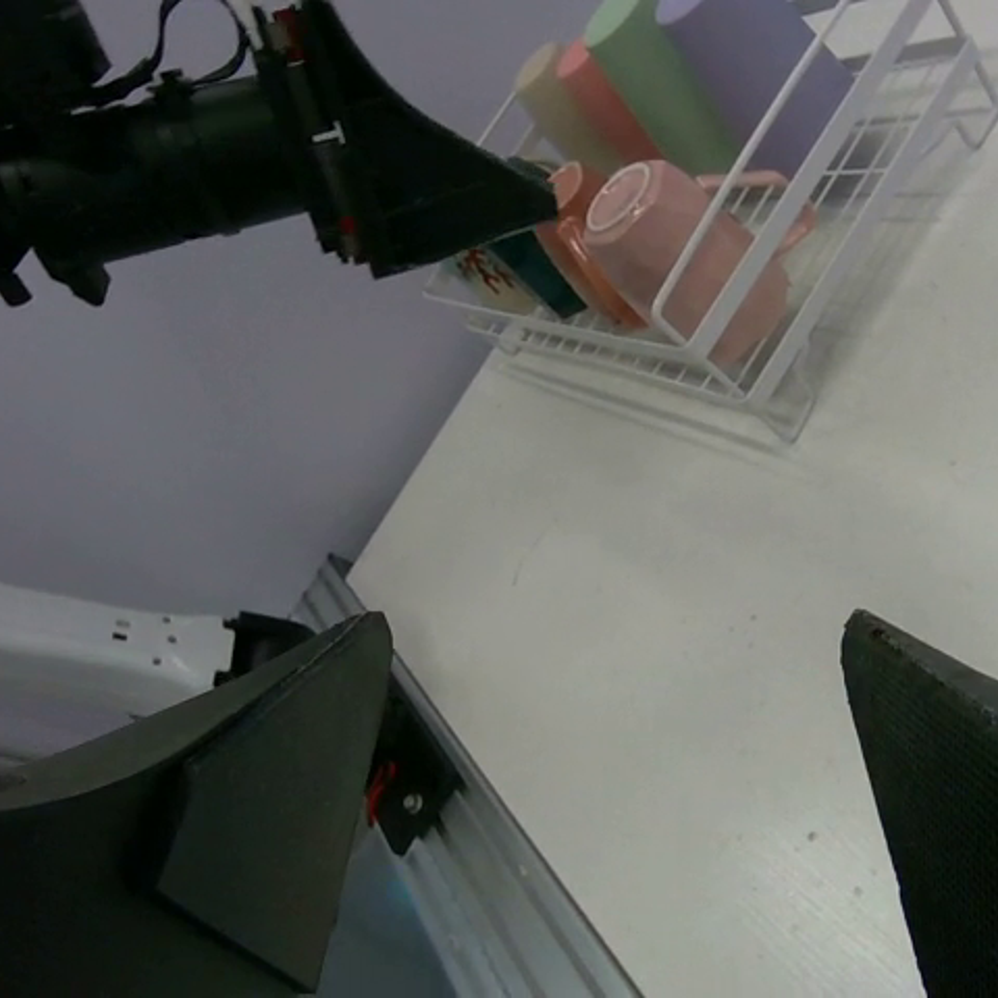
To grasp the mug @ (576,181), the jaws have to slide left.
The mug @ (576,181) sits fifty-two centimetres from the camera.
